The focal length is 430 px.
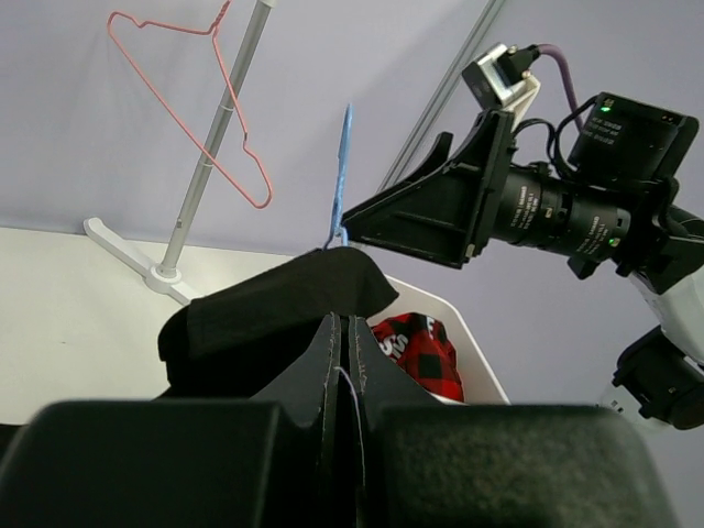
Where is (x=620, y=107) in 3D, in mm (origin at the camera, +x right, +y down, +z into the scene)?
(182, -109, 288)

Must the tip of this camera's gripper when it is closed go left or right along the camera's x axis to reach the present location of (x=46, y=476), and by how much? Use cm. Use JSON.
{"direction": "left", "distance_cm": 2.0}

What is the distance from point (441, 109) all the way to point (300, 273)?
1.05 m

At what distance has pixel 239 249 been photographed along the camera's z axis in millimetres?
1063

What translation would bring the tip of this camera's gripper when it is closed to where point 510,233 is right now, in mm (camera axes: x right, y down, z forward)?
(118, -45, 166)

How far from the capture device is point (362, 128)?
1036mm

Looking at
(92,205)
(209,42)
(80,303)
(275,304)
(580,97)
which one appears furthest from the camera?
(580,97)

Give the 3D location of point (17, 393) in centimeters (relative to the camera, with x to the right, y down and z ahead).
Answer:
(-39.4, 14.7, 49.7)

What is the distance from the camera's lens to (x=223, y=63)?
760 millimetres

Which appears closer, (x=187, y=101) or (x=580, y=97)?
(x=187, y=101)

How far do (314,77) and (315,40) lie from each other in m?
0.07

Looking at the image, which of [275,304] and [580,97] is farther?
[580,97]

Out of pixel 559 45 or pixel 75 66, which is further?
pixel 559 45

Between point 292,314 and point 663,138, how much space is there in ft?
0.93

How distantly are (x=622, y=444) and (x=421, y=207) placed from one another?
0.25 meters

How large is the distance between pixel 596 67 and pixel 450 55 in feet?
1.12

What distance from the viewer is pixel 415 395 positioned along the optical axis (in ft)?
0.27

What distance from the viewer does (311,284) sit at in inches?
7.22

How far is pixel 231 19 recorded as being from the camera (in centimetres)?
72.4

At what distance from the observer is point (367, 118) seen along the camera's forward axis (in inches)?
40.44

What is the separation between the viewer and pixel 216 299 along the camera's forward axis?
179 millimetres

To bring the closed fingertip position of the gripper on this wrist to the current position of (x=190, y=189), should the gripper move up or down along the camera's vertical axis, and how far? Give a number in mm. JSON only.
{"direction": "up", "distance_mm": 146}

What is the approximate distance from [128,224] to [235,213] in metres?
0.23

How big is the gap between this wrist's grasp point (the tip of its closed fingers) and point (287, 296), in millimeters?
40

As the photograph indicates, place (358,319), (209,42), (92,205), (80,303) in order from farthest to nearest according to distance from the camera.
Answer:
(92,205)
(209,42)
(80,303)
(358,319)

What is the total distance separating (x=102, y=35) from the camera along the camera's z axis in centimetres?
64.0

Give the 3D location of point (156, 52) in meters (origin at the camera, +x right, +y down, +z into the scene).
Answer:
(-0.321, -0.352, 0.692)
